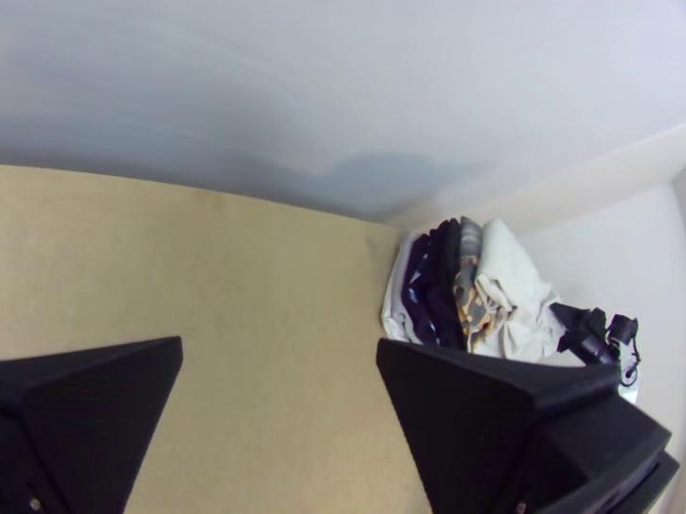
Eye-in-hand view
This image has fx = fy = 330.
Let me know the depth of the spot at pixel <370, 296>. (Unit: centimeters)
53.7 cm.
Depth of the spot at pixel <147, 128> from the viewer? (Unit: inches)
14.6 in.
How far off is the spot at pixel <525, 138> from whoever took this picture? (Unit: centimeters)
63.8 cm.
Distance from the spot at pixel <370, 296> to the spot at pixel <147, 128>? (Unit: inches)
16.8 in.
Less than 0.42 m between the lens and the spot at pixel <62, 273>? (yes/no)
Yes.
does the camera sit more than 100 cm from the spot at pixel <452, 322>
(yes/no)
No.
